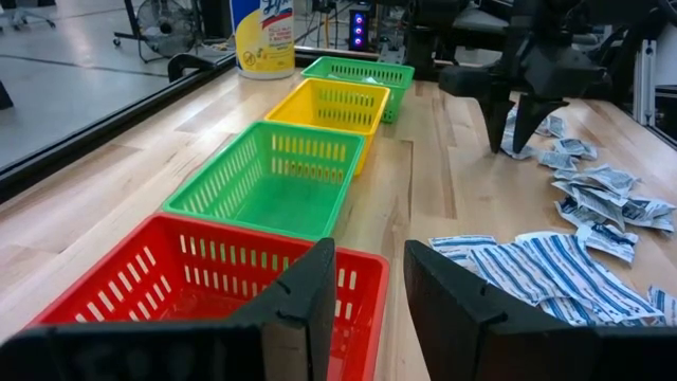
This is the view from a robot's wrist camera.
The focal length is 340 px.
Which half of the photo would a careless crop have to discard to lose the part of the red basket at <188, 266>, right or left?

left

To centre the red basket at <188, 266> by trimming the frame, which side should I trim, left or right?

right

